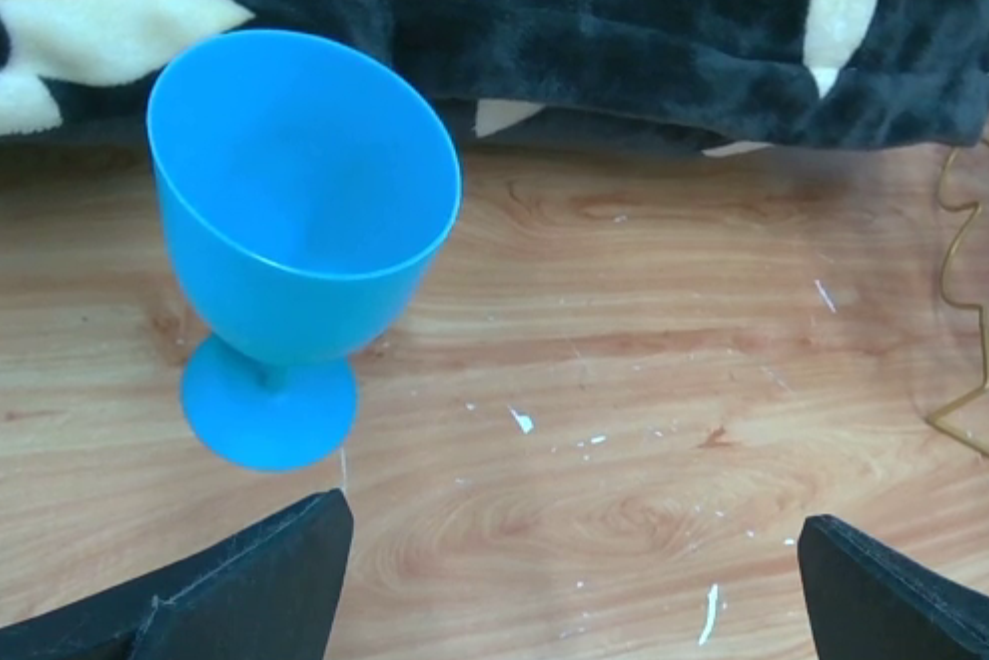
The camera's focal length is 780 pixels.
1. How far to the left or right of where the gripper is pointing is the flowered black pillow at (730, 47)? Tell me briefly.
Something like 2.6 inches to the right.
2. Give me the depth of the flowered black pillow. Tell me briefly.
Estimated at 14.3 inches.
